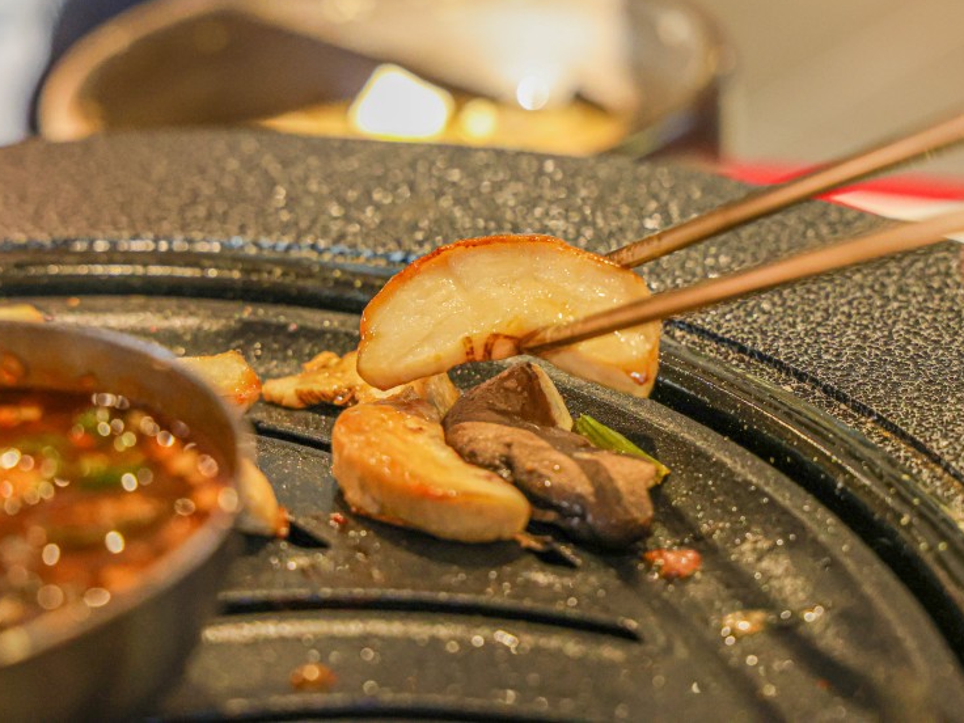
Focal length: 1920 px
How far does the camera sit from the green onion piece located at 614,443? ~0.330 m
